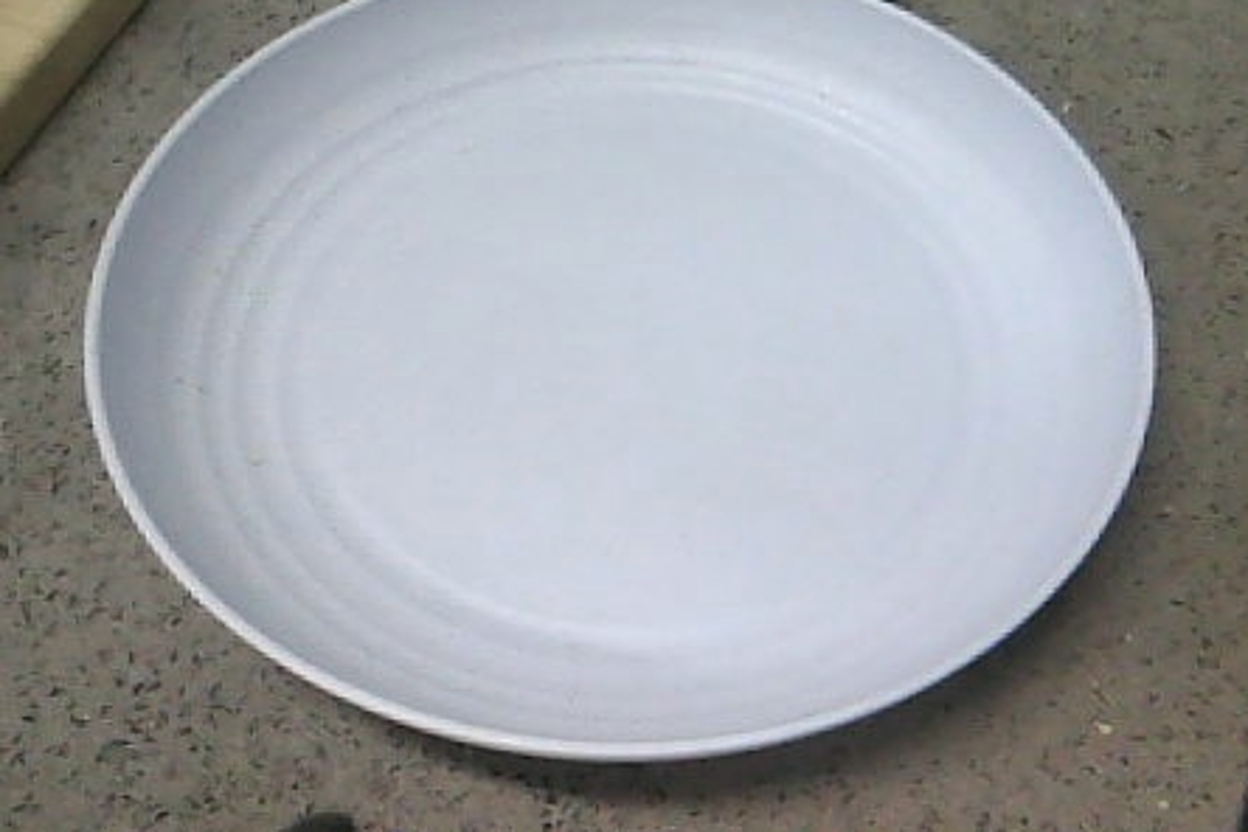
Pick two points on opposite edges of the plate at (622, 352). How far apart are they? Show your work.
Physical size ~ 22.1 cm
Opposite edges: (88, 355), (1151, 355)
Size in pixels = 1151 - 88 = 1063 px
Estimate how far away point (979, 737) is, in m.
0.28
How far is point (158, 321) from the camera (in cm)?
29.9
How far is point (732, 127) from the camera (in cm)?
36.2
